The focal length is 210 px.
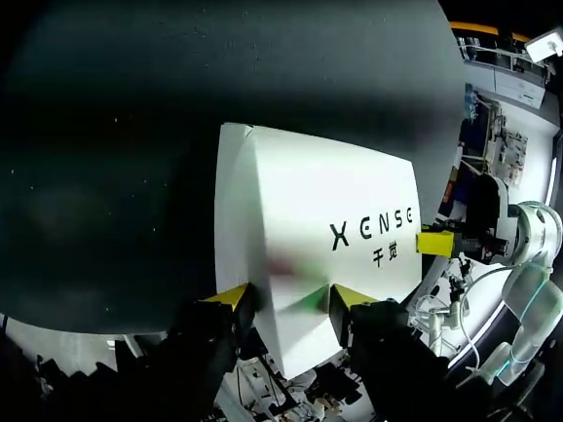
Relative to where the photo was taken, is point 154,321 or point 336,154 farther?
point 154,321

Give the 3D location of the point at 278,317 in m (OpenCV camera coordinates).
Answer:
(-0.002, 0.055, 0.097)

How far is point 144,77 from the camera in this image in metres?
0.081

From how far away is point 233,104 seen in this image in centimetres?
11.9

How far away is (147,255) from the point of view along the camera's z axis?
12.5cm

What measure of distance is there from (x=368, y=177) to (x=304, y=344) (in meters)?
0.120

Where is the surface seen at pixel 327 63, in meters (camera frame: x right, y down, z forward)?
(0.037, -0.125, 0.139)

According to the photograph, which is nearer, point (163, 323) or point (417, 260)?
point (163, 323)

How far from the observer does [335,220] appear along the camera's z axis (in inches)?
4.55

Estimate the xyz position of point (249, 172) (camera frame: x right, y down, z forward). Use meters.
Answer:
(-0.015, -0.018, 0.095)

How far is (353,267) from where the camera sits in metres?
0.124

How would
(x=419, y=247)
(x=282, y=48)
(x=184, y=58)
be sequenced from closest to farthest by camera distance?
(x=184, y=58) < (x=282, y=48) < (x=419, y=247)

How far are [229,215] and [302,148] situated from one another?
5.6cm

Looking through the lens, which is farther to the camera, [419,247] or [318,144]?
[419,247]

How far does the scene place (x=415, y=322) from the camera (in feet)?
4.719

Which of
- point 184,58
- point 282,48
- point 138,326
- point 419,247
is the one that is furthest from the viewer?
point 419,247

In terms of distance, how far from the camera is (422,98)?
0.786 feet

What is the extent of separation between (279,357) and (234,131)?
0.430 ft

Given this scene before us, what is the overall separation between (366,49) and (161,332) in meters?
0.356

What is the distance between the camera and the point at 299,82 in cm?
13.5

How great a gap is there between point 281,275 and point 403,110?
26.6 cm

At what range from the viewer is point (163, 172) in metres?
0.113

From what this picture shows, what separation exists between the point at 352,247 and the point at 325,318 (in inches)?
1.89
